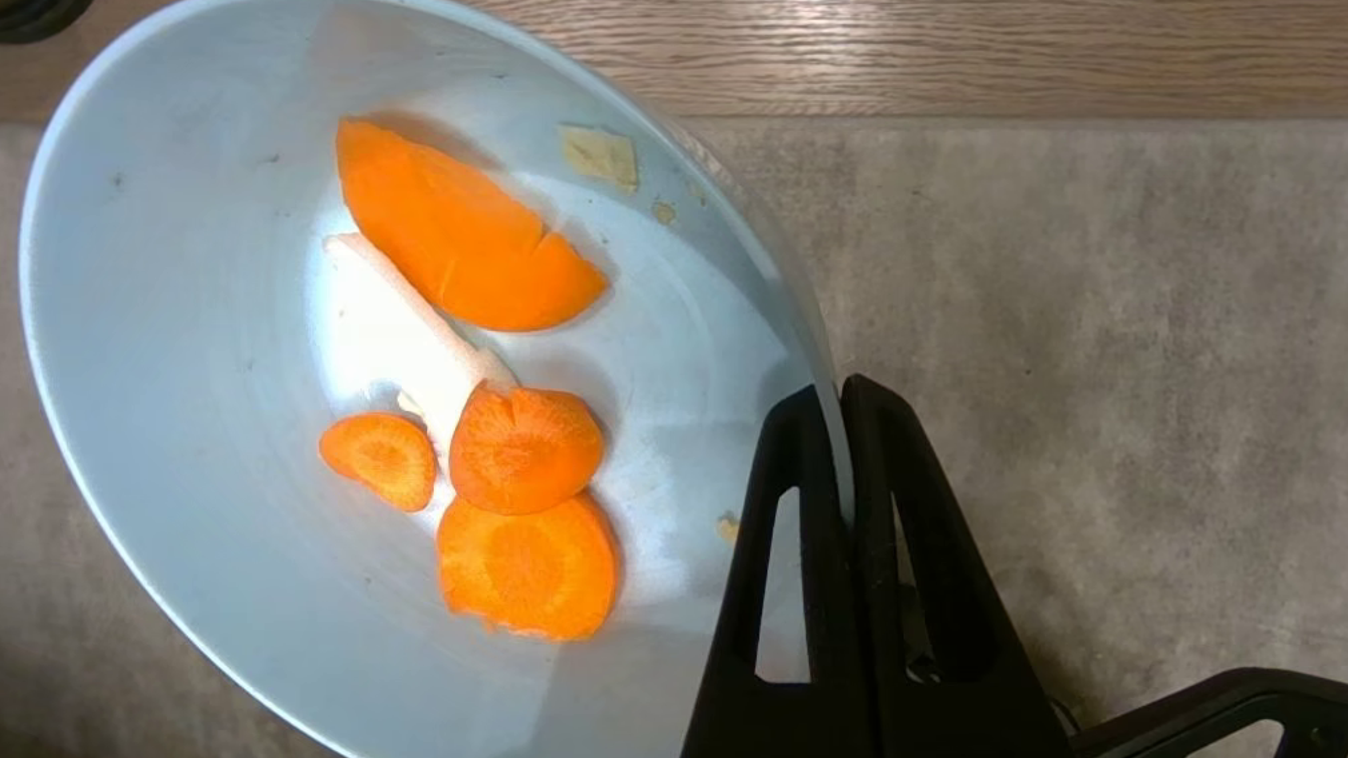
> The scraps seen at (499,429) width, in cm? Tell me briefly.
Close to 2.4 cm.
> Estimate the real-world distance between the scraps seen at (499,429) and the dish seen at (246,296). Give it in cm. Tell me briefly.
Looks like 4.6 cm.
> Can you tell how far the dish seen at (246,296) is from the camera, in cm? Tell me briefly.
Depth: 13.9 cm.
